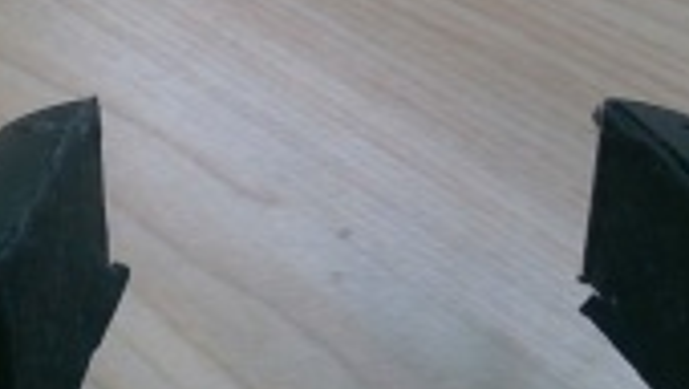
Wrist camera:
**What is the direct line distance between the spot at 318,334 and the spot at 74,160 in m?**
0.070 meters.

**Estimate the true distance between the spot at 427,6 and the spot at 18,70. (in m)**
0.083 meters.

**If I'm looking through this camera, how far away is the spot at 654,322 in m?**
0.093 meters.

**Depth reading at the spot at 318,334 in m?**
0.149 meters.

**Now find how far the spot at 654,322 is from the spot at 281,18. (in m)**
0.103 meters.

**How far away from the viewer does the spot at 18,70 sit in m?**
0.171 meters.

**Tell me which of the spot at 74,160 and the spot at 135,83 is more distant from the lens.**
The spot at 135,83.

